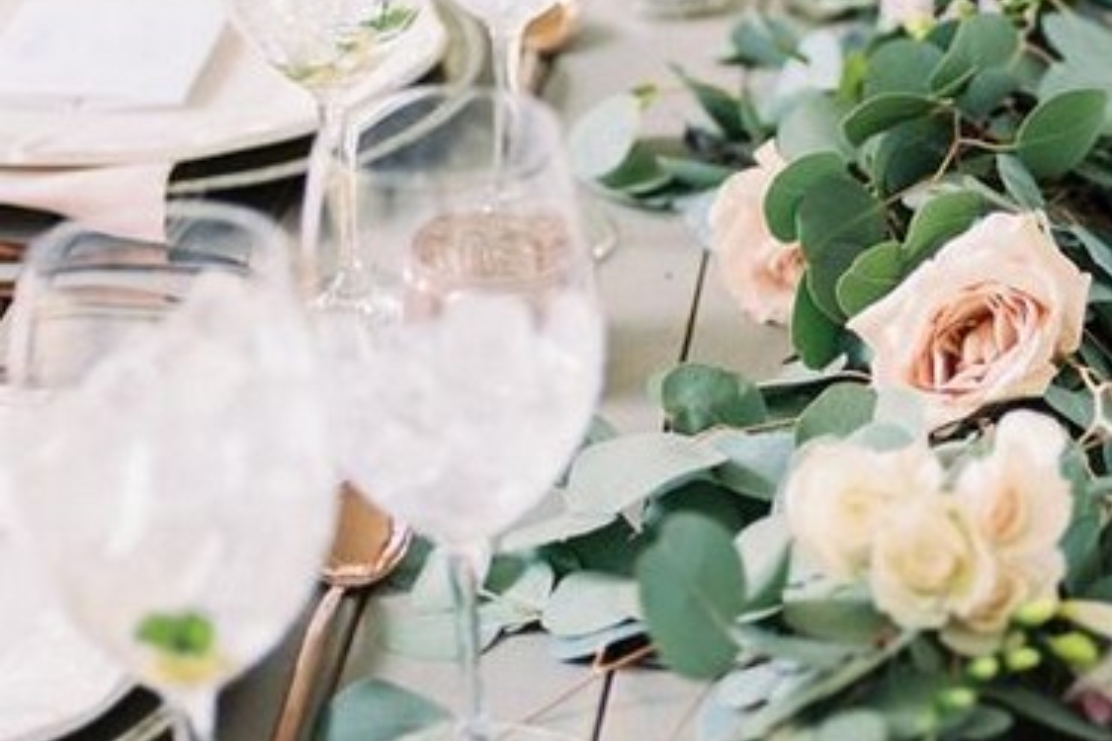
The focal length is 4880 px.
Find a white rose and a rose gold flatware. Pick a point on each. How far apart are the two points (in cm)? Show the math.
White rose: at (980, 318), depth ≈ 159.4 cm
Rose gold flatware: at (330, 629), depth ≈ 157.5 cm
Offset across the image ≈ 23.3 cm
Depth offset = 159.4 - 157.5 = 1.9 cm
Straight-line distance = sqrt(offset across the image^2 + depth offset^2) = sqrt(23.3^2 + 1.9^2) = 23.4 cm
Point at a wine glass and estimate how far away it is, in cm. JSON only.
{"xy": [464, 431], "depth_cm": 138.4}
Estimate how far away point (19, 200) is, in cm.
181.4
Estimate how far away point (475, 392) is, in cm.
138.1
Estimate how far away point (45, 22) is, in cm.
196.9
